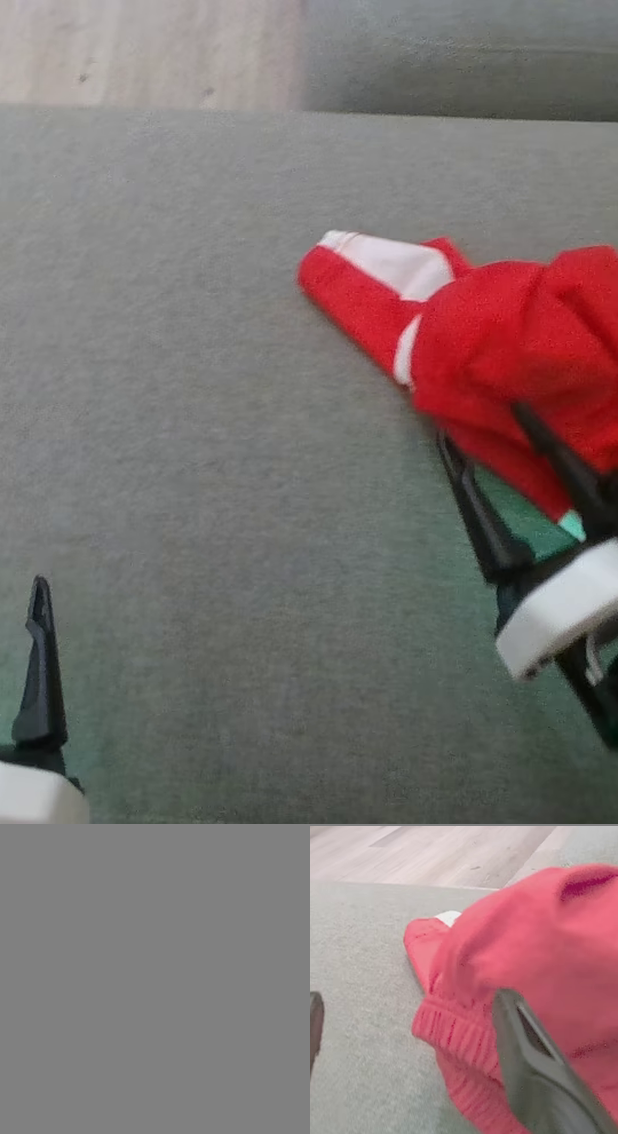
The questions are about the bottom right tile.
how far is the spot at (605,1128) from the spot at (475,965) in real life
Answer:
0.082 metres
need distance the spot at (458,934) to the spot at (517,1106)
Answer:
0.080 metres
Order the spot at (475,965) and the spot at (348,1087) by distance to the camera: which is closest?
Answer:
the spot at (475,965)
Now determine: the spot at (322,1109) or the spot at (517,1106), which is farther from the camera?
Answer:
the spot at (322,1109)
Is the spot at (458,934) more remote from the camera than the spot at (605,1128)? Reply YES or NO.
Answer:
YES
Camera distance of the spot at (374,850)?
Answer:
1.727 metres
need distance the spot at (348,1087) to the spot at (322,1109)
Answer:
0.017 metres
